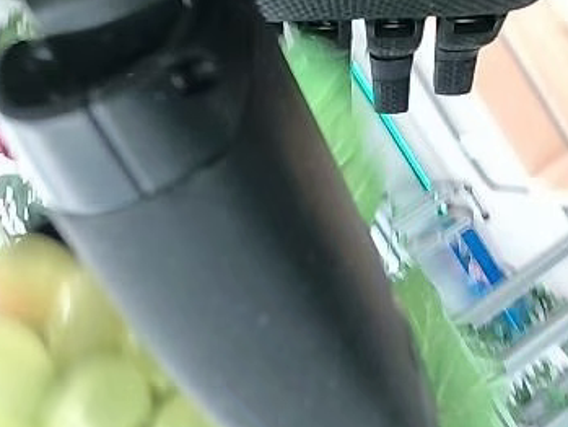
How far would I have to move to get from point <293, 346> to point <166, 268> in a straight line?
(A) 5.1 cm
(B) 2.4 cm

(B)

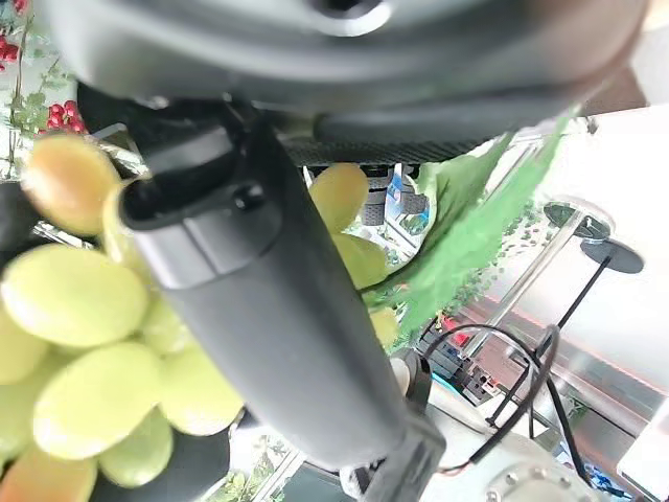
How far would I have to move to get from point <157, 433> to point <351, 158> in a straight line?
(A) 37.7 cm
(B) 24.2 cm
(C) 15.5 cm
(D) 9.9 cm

(D)

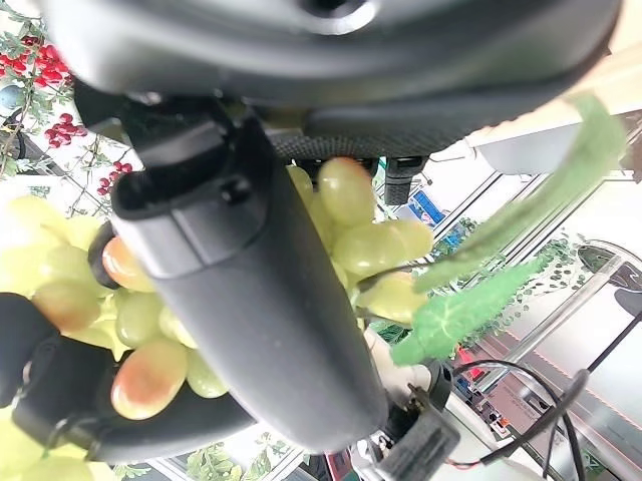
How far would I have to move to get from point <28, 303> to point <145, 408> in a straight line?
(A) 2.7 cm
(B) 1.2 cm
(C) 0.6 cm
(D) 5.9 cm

(D)

